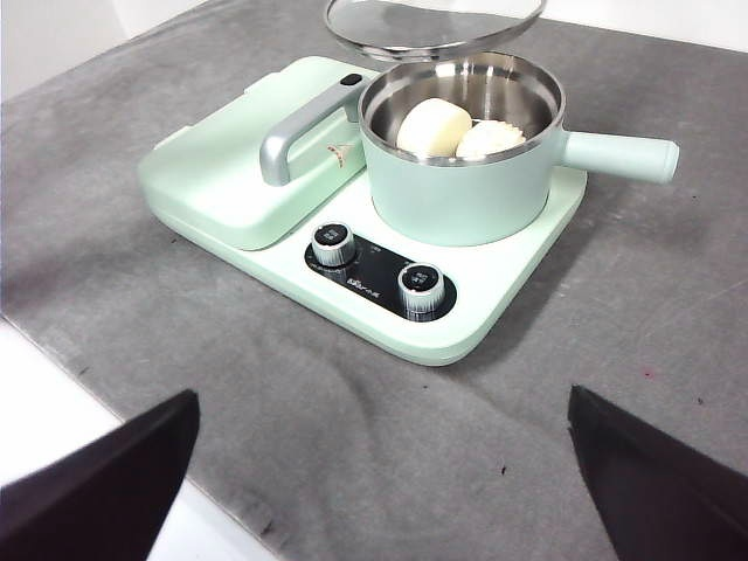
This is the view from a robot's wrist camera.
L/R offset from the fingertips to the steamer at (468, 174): Right by 5.8 centimeters
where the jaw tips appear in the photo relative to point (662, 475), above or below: Above
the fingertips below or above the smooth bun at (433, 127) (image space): Below
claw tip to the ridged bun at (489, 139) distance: 31.5 centimeters
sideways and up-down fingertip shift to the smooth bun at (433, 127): Right by 3.9 centimeters, up by 3.3 centimeters
